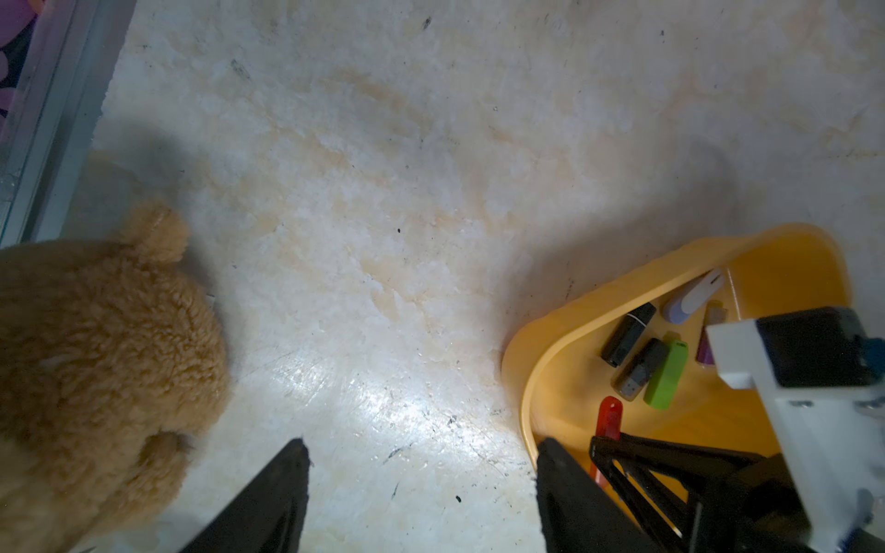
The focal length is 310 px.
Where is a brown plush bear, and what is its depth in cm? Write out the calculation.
Location: (115, 379)
Opposite edges: (114, 239), (114, 528)
Size in pixels = 528 - 239 = 289 px
True size ~ 14.7 cm
Depth = focal length * true size / size in pixels = 310 * 14.7 / 289 = 15.8 cm
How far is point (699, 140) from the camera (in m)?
0.25
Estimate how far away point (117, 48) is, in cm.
19.3
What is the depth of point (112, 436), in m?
0.14
